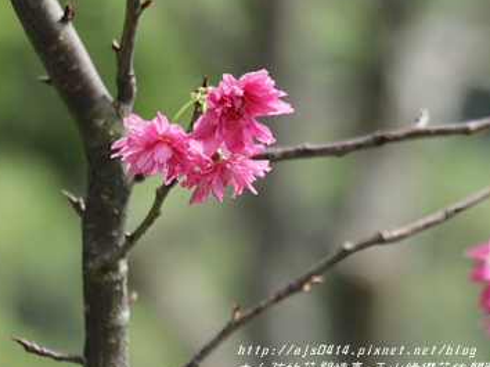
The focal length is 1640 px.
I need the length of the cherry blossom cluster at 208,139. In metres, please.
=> Approximately 0.069 metres.
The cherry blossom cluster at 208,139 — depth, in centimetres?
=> Approximately 64.1 centimetres.
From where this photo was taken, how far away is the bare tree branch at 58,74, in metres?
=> Approximately 0.695 metres.
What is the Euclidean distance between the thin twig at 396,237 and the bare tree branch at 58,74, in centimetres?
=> Approximately 16.8 centimetres.
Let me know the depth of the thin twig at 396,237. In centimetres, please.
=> Approximately 74.9 centimetres.
